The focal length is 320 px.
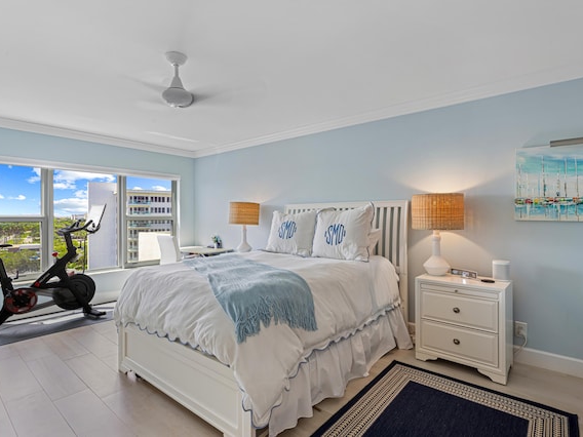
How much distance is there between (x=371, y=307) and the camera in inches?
101

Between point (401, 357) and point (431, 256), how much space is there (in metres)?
0.92

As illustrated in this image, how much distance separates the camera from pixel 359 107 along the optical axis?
332 cm

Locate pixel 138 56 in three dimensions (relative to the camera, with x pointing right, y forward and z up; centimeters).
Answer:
(-108, 227, 114)

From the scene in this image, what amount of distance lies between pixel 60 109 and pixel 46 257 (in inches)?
79.7

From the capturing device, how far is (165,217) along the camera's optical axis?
555 cm

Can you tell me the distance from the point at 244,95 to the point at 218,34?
103cm

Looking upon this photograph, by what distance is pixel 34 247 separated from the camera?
13.7ft

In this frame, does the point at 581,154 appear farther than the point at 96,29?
Yes

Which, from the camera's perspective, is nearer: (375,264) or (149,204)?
(375,264)

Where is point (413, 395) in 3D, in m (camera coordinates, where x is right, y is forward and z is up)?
(0.83, 2.16, -1.21)

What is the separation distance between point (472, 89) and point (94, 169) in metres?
4.72

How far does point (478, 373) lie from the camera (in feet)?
7.99

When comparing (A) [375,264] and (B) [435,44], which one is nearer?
(B) [435,44]

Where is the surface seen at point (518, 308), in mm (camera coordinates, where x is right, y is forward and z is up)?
(1914, 2647, -755)

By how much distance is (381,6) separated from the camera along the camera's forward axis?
1.72 meters

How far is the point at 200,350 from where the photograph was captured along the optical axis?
1.85m

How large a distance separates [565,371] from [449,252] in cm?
120

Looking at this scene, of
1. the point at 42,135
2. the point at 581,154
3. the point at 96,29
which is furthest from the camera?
the point at 42,135

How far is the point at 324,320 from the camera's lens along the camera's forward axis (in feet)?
6.84

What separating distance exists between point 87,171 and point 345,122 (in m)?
3.61

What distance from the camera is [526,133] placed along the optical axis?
2.59 m

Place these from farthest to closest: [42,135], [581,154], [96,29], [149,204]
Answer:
[149,204] > [42,135] > [581,154] > [96,29]
